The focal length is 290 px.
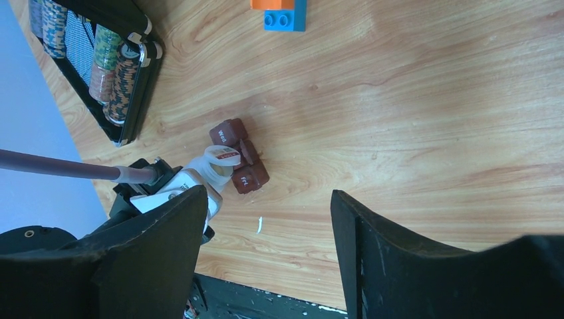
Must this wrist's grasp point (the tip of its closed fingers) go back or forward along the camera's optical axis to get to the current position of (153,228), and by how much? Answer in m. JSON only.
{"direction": "back", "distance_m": 0.059}

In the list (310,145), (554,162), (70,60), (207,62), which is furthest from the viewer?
(70,60)

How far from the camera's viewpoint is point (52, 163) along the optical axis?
0.12m

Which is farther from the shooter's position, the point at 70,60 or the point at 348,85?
the point at 70,60

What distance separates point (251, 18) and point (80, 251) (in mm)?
270

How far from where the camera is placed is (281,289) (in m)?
0.40

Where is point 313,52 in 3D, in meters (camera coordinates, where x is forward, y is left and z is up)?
(0.256, -0.031, 0.095)

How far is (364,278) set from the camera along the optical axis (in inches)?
3.37

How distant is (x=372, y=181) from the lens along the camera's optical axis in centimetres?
26.4

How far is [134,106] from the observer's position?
41.8 centimetres

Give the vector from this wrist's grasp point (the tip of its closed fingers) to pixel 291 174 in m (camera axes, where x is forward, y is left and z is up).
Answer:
(0.170, -0.020, 0.000)

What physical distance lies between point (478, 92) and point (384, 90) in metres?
0.06

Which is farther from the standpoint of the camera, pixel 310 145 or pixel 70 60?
pixel 70 60

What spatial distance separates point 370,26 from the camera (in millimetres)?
221

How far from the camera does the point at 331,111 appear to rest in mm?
266

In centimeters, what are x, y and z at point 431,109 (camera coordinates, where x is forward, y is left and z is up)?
(21.6, -11.6, 3.6)

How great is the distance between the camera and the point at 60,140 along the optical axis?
71.6 cm

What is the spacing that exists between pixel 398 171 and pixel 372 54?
101 millimetres

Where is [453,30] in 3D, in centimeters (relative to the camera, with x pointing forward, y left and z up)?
(19.1, -11.8, 8.6)

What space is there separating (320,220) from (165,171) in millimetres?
178

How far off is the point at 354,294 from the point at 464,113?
0.17 m

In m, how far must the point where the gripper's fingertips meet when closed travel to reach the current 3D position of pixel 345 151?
0.14

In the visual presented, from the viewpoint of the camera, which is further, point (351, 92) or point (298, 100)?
point (298, 100)

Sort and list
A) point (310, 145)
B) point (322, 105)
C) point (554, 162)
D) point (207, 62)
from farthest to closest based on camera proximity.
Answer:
point (207, 62) > point (310, 145) > point (322, 105) > point (554, 162)

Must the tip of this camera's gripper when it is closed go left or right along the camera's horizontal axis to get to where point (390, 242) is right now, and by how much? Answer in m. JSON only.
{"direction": "right", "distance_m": 0.035}

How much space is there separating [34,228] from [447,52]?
0.29m

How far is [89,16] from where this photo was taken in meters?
0.27
